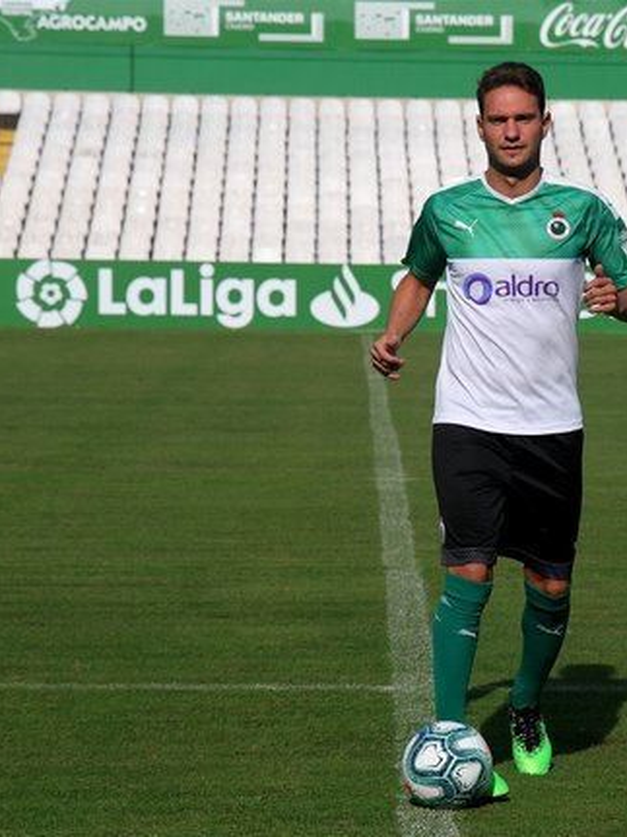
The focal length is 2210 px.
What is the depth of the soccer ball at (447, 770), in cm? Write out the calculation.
Endpoints: (401, 766), (493, 766)
Actual size: about 25.2 cm
Apparent size = 493 - 401 = 92 px
Depth = focal length * actual size / apparent size = 2210 * 25.2 / 92 = 605.3 cm
